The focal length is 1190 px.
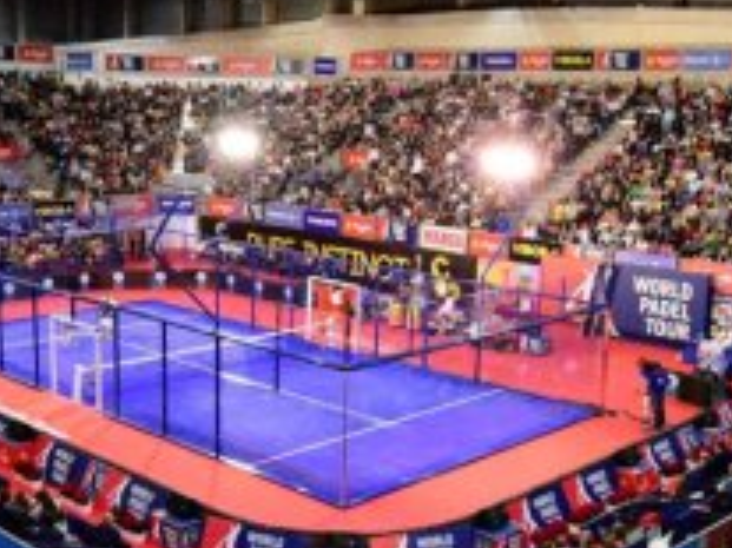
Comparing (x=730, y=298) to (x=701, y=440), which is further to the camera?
(x=730, y=298)

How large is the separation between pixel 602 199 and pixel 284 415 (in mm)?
15717

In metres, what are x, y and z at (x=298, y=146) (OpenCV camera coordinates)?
(-2.65, -4.91, 45.98)

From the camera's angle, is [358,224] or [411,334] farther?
[358,224]

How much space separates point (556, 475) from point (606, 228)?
15.6 metres

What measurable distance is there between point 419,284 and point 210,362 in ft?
17.7

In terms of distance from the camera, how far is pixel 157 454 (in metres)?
21.8

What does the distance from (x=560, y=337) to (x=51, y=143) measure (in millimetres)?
27945

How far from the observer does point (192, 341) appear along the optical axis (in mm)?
30514

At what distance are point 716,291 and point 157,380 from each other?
13934 mm

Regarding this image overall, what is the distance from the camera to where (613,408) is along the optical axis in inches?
1004

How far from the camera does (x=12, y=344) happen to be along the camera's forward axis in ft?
98.6

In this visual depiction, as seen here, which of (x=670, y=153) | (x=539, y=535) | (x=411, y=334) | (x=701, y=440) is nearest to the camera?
(x=539, y=535)

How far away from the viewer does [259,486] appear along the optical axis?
20.2 meters

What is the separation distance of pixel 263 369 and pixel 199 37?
2820 cm

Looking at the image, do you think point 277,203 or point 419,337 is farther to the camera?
point 277,203

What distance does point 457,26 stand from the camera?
46.9 m

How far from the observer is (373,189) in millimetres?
41622

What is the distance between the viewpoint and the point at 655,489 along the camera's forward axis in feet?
62.6

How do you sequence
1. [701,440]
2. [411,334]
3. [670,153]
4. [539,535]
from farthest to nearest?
[670,153], [411,334], [701,440], [539,535]

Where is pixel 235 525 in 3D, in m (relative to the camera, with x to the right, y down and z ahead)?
(-1.92, 3.66, 17.15)

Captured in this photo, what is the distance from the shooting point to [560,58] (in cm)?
4330

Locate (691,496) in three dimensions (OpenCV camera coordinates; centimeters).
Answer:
(471, 325, 1754)
